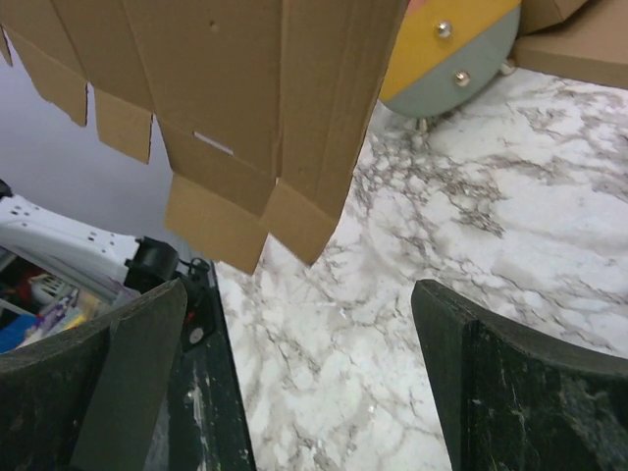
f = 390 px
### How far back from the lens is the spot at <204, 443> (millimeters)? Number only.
499

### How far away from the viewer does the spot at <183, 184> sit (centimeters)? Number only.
27.5

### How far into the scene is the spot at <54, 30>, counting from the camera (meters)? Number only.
0.226

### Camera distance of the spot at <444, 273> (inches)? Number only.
17.5

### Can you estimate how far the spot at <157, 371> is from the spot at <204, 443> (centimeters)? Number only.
45.2

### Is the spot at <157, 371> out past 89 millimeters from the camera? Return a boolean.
true

